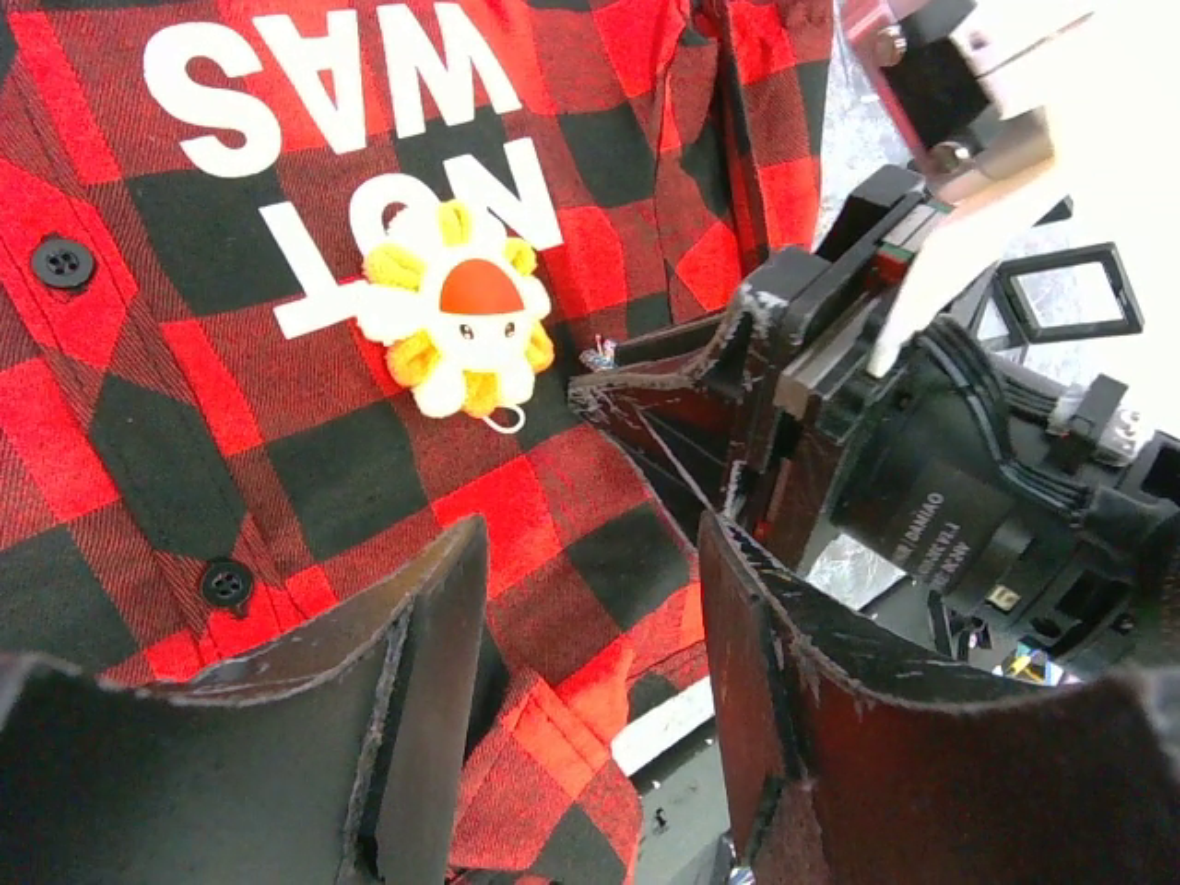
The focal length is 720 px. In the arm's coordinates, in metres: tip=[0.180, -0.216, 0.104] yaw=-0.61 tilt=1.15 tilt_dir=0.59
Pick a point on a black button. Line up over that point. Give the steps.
Black button: at (63, 262)
Going straight down, the gripper lands at: (408, 538)
Offset right in the image ≈ -0.091 m
Offset up in the image ≈ 0.064 m
Image right, in the arm's axes = (cos(yaw), sin(yaw)) = (cos(-0.61), sin(-0.61)) = (0.820, -0.573)
Image up, in the arm's axes = (-sin(yaw), cos(yaw)) = (0.573, 0.820)
Move = offset right · image right + offset up · image up = -0.091 · (0.820, -0.573) + 0.064 · (0.573, 0.820) = (-0.038, 0.105) m
New position = tip + move = (0.180, -0.216) + (-0.038, 0.105) = (0.142, -0.111) m
Length of the move = √((-0.038)² + 0.105²) = 0.112 m
Lined up before moving (within 0.02 m)? 0.112 ≥ 0.02, so no
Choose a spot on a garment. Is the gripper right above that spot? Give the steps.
Garment: at (203, 413)
Going straight down, the gripper lands at: (408, 538)
Offset right in the image ≈ -0.059 m
Offset up in the image ≈ 0.032 m
Image right, in the arm's axes = (cos(yaw), sin(yaw)) = (cos(-0.61), sin(-0.61)) = (0.820, -0.573)
Image up, in the arm's axes = (-sin(yaw), cos(yaw)) = (0.573, 0.820)
Move = offset right · image right + offset up · image up = -0.059 · (0.820, -0.573) + 0.032 · (0.573, 0.820) = (-0.030, 0.060) m
New position = tip + move = (0.180, -0.216) + (-0.030, 0.060) = (0.150, -0.156) m
Length of the move = √((-0.030)² + 0.060²) = 0.067 m
Lined up (within 0.02 m)? 0.067 ≥ 0.02, so no
